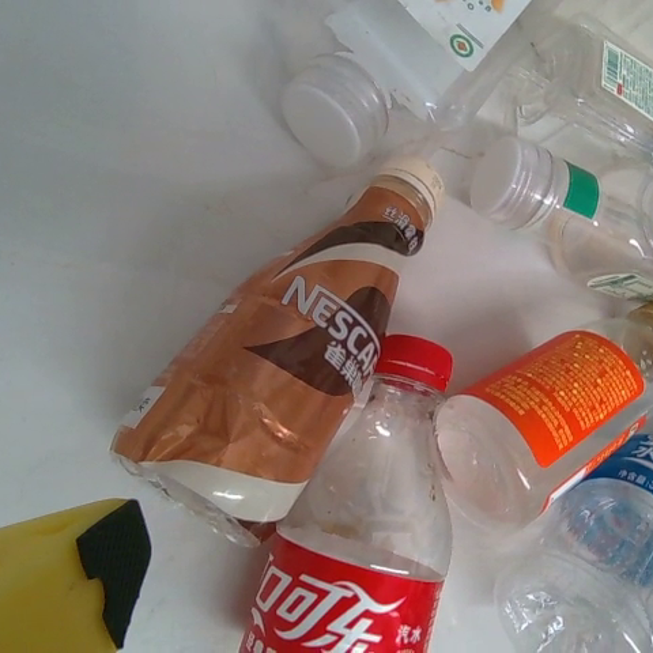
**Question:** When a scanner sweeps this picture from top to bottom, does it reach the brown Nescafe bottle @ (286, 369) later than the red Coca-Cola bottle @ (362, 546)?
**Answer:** No

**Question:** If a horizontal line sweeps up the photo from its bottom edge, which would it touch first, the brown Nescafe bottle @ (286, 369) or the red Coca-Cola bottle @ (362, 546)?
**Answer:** The red Coca-Cola bottle

